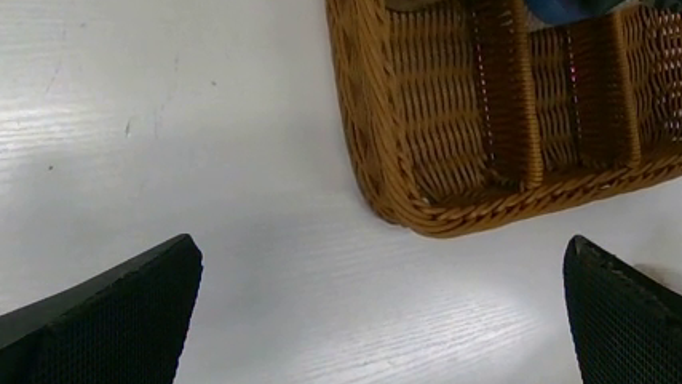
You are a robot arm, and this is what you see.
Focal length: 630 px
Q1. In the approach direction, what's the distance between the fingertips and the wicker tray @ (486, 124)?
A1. About 21.0 cm, forward only.

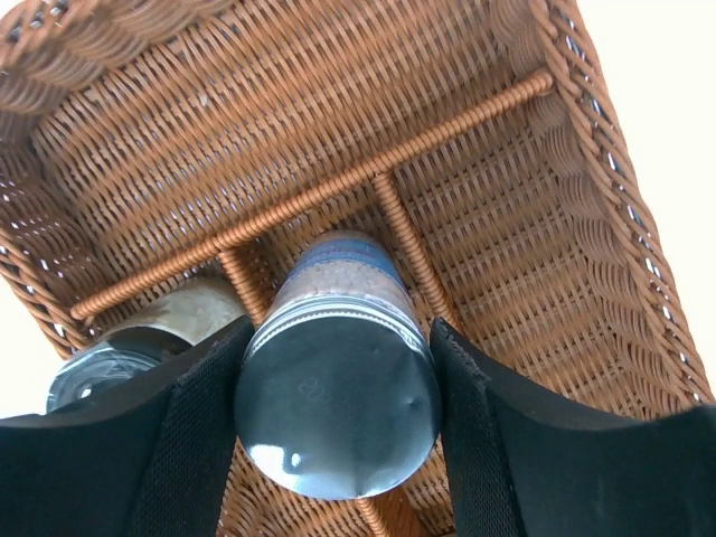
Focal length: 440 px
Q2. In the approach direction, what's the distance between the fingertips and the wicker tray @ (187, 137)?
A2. About 13.3 cm, forward only.

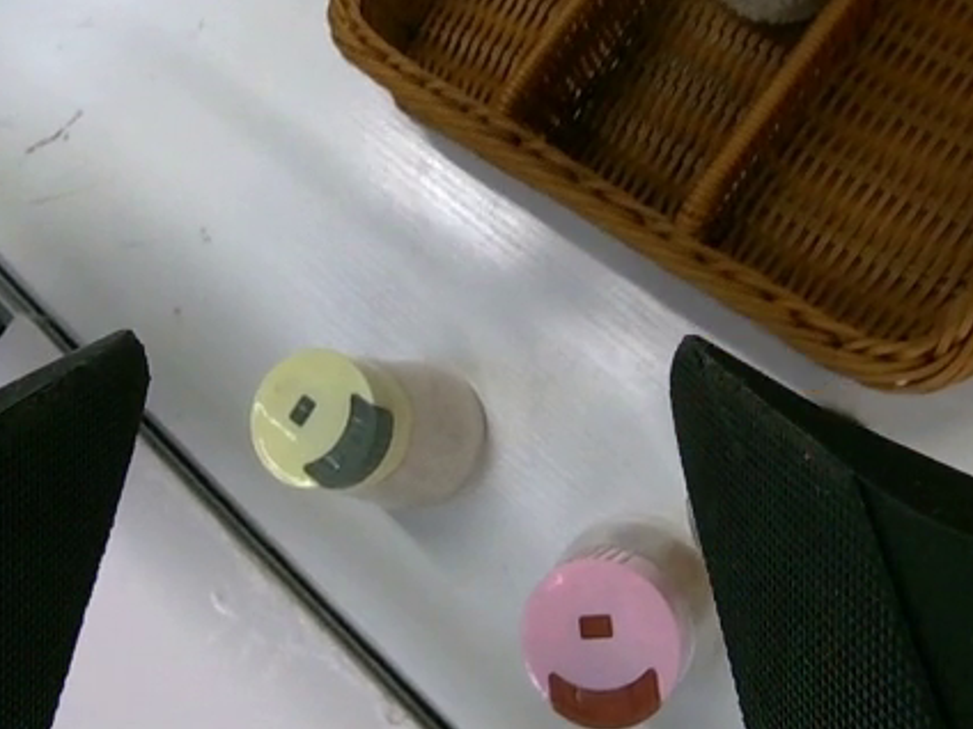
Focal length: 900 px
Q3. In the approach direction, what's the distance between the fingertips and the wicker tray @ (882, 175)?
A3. About 16.5 cm, forward only.

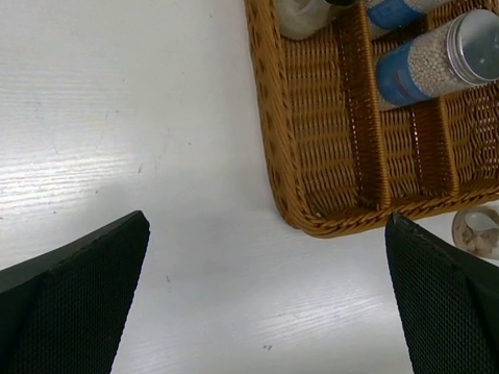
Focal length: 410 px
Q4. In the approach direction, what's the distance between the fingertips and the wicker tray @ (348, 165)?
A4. About 20.4 cm, forward only.

